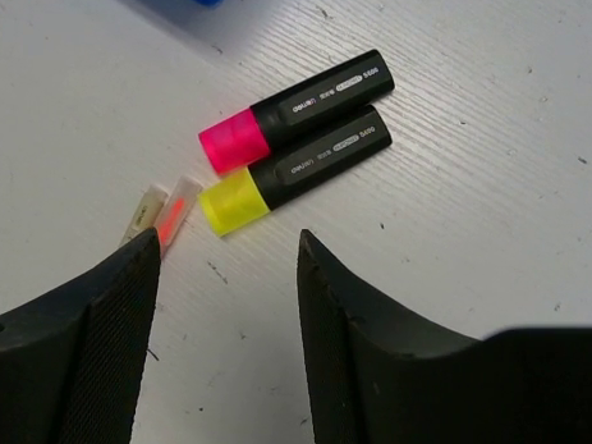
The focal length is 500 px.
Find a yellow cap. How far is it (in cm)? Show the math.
Pixel: (232, 204)
Edge pixels: (206, 216), (257, 189)
Size in the image = √((257 - 206)² + (216 - 189)²) = 58 px
True size ≈ 3.0 cm
Depth = focal length × true size / size in the image = 500 × 3.0 / 58 = 25.9 cm
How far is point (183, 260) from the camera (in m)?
0.283
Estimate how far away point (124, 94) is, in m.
0.293
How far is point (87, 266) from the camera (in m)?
0.294
